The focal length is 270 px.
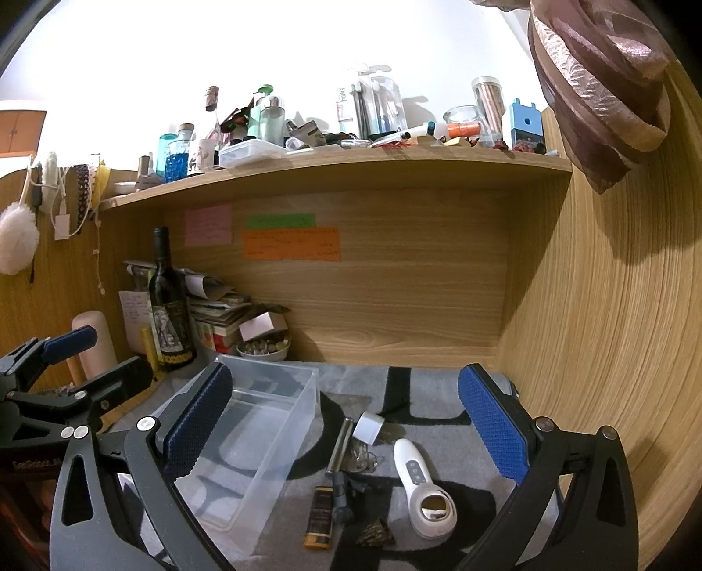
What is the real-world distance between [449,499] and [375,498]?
0.264 feet

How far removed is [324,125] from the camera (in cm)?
46.7

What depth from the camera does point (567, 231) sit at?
228 millimetres

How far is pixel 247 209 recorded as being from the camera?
20.52 inches

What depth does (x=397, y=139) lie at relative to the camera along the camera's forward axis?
257 millimetres

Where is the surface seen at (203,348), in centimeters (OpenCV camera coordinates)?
(-28.0, 11.4, 47.8)

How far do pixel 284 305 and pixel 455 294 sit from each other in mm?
338

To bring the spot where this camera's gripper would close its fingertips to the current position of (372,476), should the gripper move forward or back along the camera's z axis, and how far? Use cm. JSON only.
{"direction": "forward", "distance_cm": 12.5}

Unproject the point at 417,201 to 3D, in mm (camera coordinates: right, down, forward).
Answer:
(128, -159, 448)

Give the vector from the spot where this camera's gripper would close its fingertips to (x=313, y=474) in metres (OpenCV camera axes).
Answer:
(-0.036, 0.173, 0.130)

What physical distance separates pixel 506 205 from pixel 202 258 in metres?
0.65

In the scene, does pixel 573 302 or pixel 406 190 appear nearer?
pixel 573 302

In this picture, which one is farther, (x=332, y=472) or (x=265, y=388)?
(x=265, y=388)

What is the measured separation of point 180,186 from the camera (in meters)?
0.30

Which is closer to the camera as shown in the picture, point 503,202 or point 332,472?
point 332,472

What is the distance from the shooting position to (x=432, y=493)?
19.3 cm

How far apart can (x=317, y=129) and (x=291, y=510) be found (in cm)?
39.2

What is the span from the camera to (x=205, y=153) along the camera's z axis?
324mm

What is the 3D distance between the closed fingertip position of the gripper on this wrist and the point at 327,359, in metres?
0.44

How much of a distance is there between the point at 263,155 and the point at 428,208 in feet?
0.99

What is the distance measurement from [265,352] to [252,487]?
1.047 ft

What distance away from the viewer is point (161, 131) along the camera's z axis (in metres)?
0.55

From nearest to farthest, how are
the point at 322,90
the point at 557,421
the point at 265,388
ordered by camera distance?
the point at 557,421
the point at 265,388
the point at 322,90

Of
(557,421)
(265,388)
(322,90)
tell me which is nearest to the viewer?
(557,421)

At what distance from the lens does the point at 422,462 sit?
251 mm

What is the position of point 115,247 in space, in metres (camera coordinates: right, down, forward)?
(-0.495, -0.094, 0.423)

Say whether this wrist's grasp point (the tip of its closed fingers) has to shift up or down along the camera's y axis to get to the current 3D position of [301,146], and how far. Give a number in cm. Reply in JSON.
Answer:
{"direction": "up", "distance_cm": 20.8}
